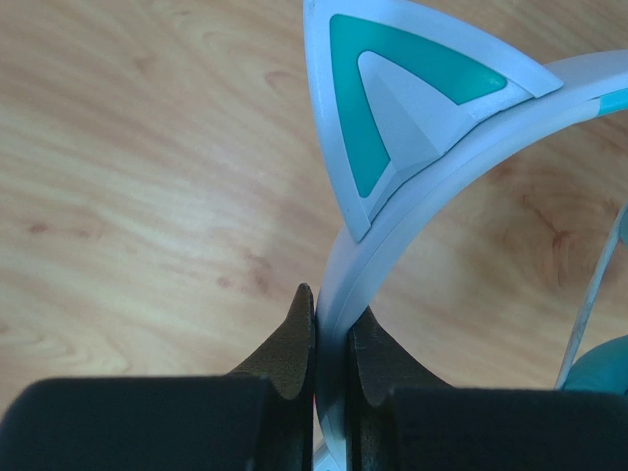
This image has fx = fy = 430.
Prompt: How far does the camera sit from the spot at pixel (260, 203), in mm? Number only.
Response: 212

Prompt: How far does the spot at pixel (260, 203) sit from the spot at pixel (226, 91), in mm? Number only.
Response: 54

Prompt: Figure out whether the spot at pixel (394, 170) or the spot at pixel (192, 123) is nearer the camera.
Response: spot at pixel (394, 170)

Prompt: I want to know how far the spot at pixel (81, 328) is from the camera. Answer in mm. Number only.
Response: 239

